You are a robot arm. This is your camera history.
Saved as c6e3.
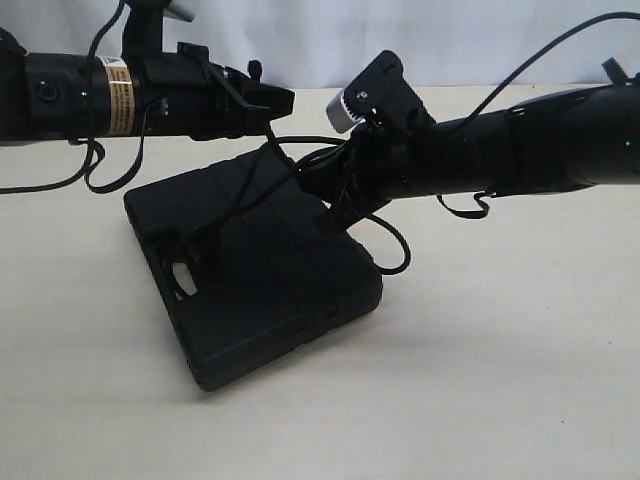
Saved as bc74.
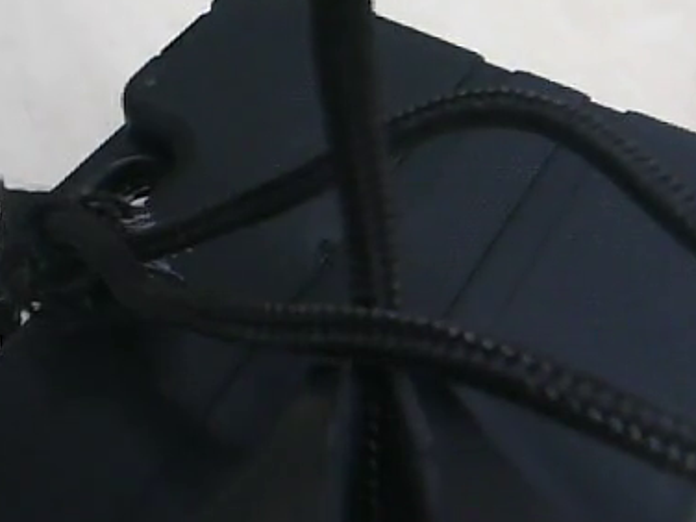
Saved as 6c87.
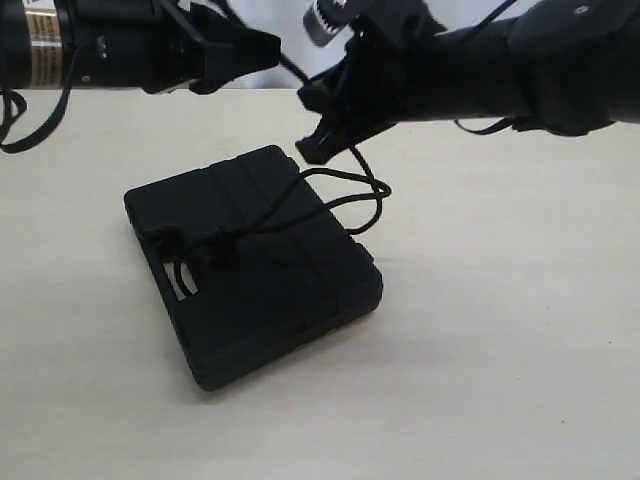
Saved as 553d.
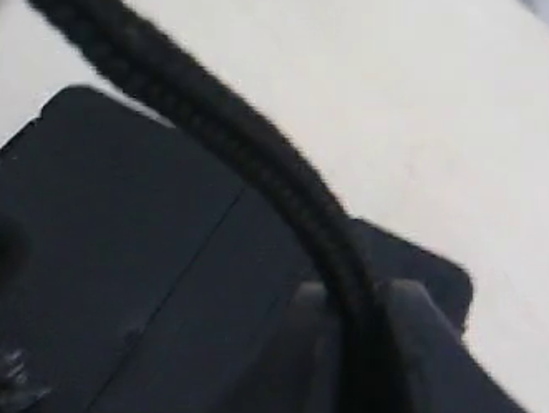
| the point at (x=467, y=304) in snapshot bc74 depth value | 24.1 cm |
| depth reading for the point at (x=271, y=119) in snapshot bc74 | 28.6 cm |
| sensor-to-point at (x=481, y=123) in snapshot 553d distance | 48.4 cm |
